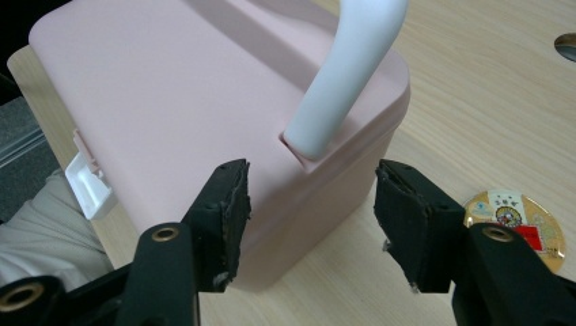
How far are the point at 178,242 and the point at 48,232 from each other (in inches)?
16.21

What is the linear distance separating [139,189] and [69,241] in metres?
0.317

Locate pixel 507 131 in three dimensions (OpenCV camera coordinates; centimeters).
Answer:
(21.7, -3.1, 28.9)

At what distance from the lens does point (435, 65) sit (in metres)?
0.338

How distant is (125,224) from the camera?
27.9 centimetres

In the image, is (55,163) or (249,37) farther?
(55,163)

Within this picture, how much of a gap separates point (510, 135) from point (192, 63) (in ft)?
0.980

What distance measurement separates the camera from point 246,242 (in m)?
0.118

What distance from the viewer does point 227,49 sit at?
0.164 metres

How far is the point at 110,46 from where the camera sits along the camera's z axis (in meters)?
0.171

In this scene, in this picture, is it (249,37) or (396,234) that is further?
(249,37)

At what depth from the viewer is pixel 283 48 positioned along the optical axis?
16.3 cm

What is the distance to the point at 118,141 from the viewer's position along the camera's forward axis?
0.463 ft

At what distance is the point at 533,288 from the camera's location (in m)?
0.051

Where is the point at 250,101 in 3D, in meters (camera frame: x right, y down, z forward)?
(-0.018, -0.030, 0.147)

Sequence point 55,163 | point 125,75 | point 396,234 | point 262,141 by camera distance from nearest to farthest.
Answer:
point 396,234 < point 262,141 < point 125,75 < point 55,163

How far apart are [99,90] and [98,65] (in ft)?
0.062
